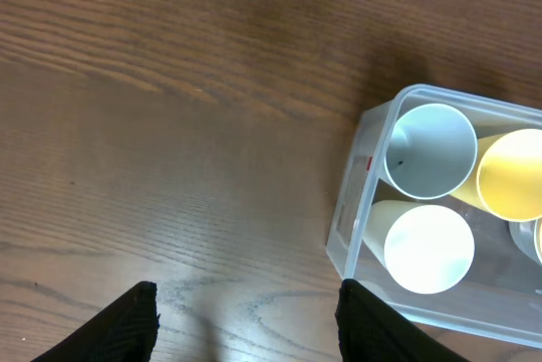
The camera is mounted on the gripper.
fingertip distance (the container @ 493,307) (inches)	16.7
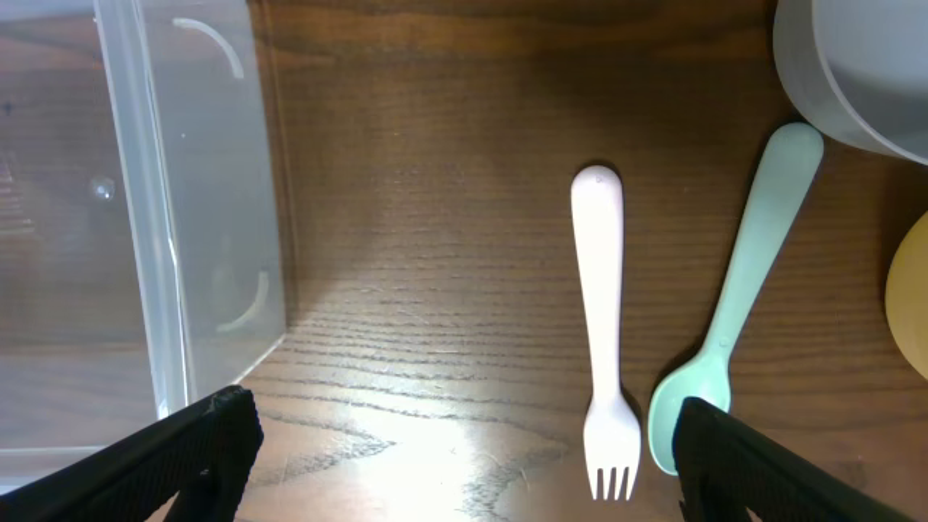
fingertip distance (the container @ 171,157) (inches)	8.1
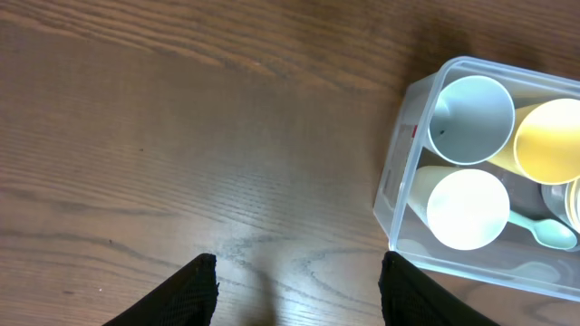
fingertip distance (the container @ 548,279) (inches)	13.8
